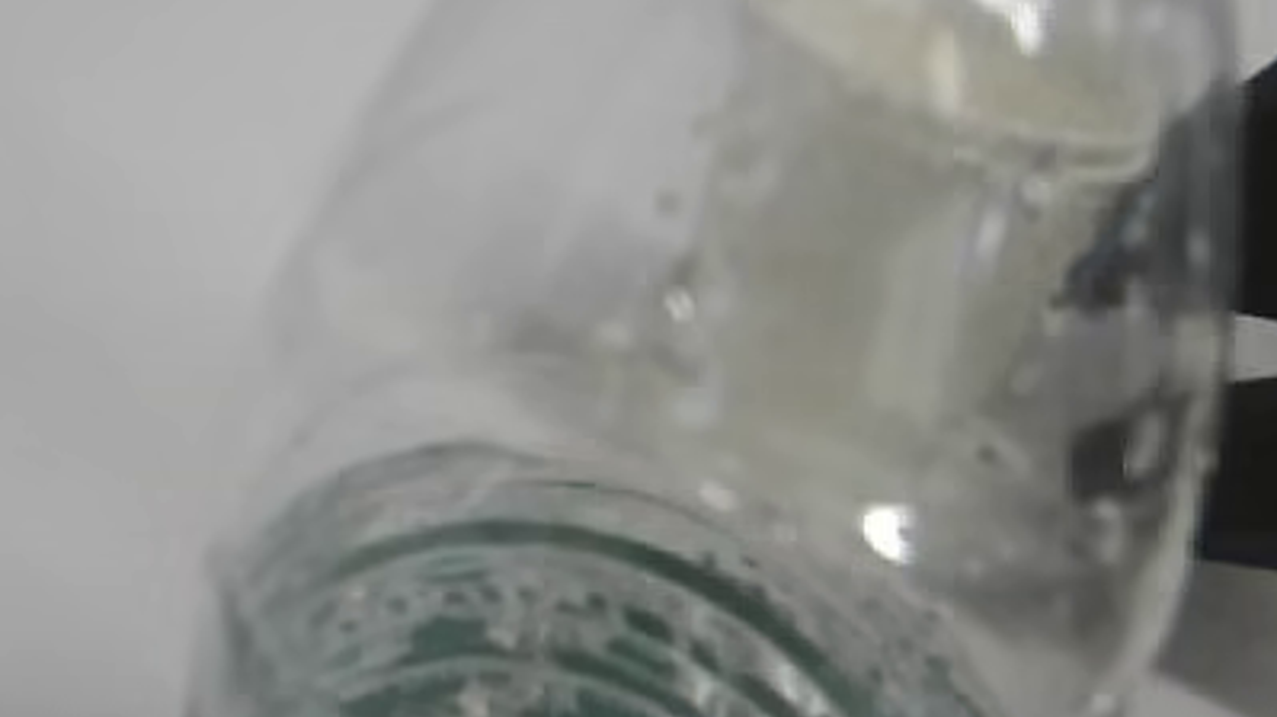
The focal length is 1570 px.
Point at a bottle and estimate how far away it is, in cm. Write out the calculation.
Location: (804, 513)
Opposite edges: (209, 572), (1122, 700)
Apparent span = √((1122 - 209)² + (700 - 572)²) = 922 px
Physical span ≈ 14.6 cm
Distance = focal length × physical span / apparent span = 1570 × 14.6 / 922 = 24.9 cm
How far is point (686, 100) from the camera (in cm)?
38.7
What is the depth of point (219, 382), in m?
0.268
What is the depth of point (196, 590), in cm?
23.0
